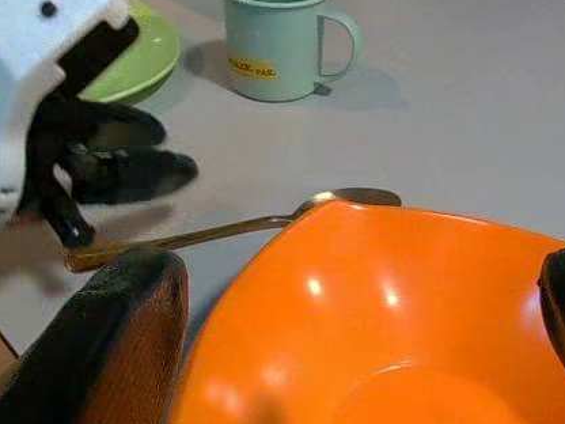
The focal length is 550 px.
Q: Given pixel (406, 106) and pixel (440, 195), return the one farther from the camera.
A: pixel (406, 106)
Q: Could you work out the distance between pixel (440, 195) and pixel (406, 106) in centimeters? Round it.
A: roughly 11 cm
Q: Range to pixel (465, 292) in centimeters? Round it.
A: roughly 23 cm
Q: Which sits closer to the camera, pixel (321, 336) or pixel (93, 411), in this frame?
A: pixel (93, 411)
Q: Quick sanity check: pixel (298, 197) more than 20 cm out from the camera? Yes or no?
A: yes
